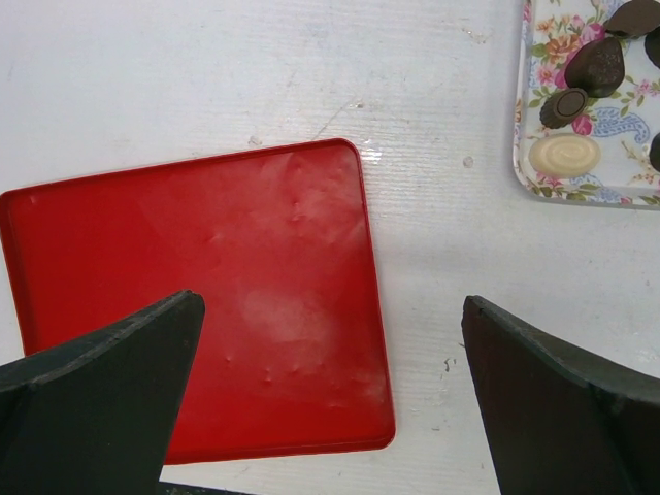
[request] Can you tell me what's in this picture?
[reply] Two dark gripper fingers reach over a worn white surface that holds an empty red tray and, in the upper right corner, a floral tray with several brown pieces and one cream piece that look like chocolates.
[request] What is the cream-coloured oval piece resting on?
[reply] The flower-patterned tray
[request] What depth would a depth sensor at the camera report for the flat red lid at (221,290) in mm?
[reply] 303 mm
[request] The point at (279,268) and the point at (134,434): which is further from the camera?
[reply] The point at (279,268)
